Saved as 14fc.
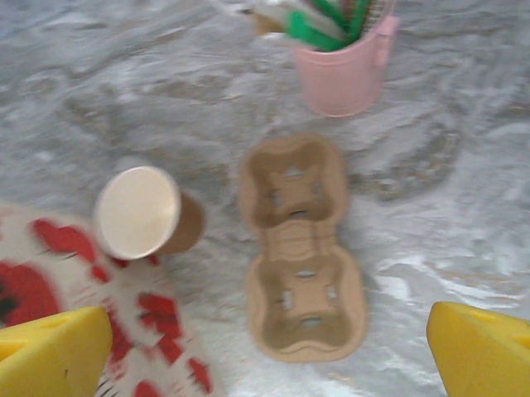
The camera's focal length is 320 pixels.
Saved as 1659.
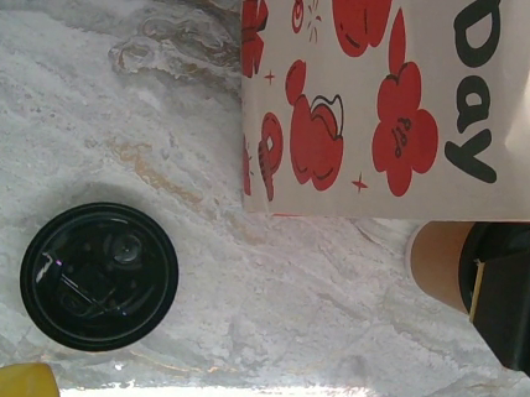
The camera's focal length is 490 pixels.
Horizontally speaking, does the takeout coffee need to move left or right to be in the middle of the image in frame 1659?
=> Left.
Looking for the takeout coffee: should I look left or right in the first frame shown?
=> Left.
